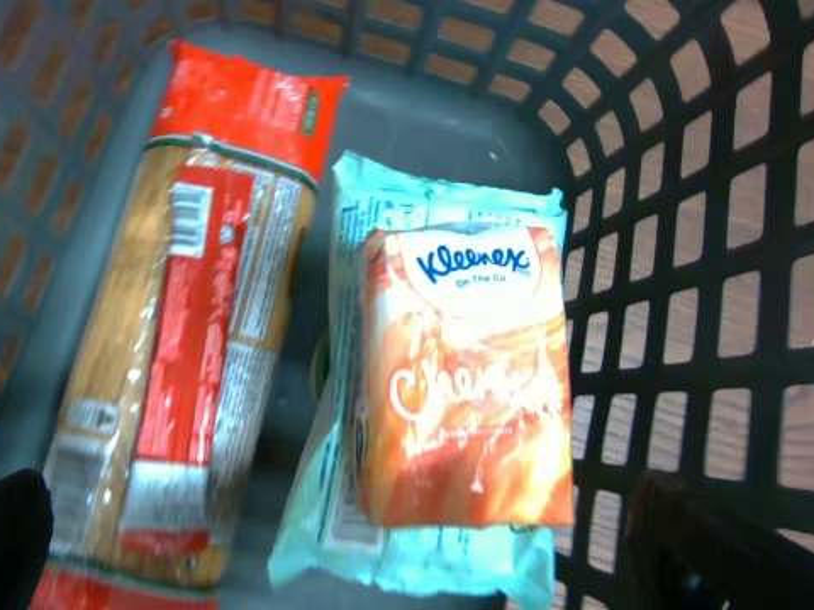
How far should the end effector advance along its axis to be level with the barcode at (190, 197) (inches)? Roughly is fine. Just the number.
6
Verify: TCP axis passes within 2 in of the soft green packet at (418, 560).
no
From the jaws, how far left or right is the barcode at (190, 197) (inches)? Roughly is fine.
2 left
